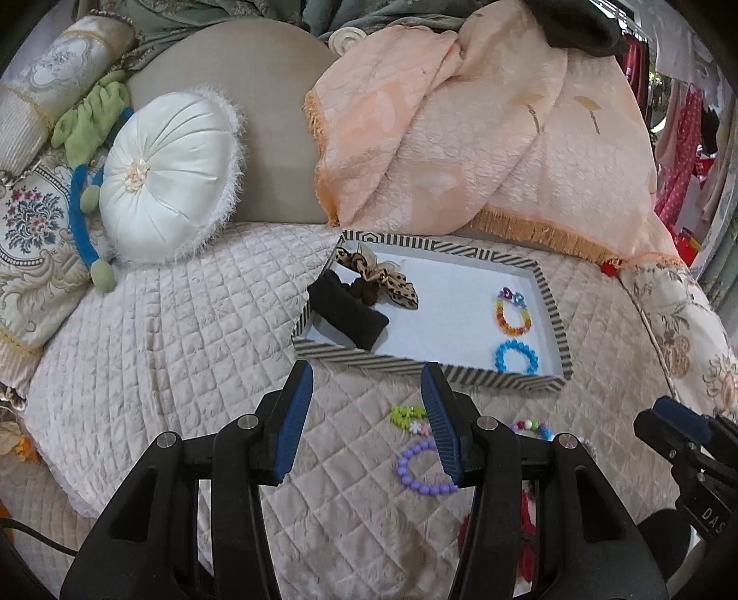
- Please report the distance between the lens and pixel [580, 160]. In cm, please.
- Close to 37.7 cm.
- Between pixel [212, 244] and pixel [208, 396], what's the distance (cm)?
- It's about 33.9 cm.
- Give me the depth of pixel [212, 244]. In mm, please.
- About 501 mm from the camera.
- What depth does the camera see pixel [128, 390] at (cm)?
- About 26.4 cm.
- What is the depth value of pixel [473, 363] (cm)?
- Depth: 31.4 cm.
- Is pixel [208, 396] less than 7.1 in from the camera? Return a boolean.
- false
